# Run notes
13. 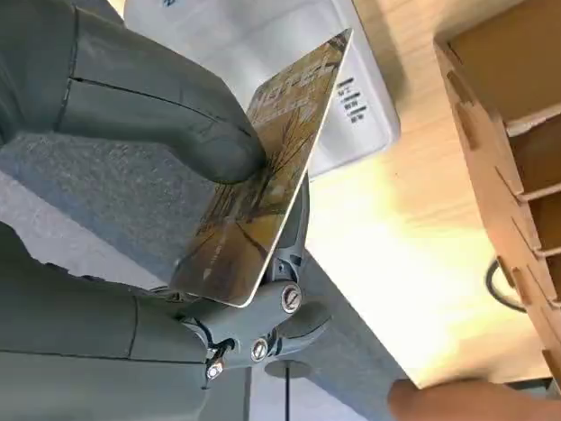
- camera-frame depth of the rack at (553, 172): 146 millimetres.
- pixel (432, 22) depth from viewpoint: 180 millimetres.
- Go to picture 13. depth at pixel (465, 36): 180 millimetres.
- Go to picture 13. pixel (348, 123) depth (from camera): 185 millimetres.
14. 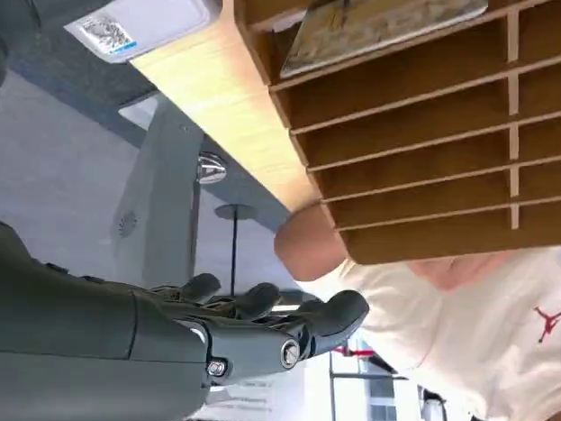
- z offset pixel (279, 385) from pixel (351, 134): 4099 millimetres.
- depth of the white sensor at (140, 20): 200 millimetres.
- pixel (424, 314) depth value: 585 millimetres.
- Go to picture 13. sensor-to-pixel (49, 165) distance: 1199 millimetres.
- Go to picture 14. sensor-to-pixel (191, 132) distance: 1455 millimetres.
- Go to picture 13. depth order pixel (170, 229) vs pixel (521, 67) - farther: Pixel (170, 229).
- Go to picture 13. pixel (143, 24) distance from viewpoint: 171 millimetres.
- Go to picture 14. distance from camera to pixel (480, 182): 214 millimetres.
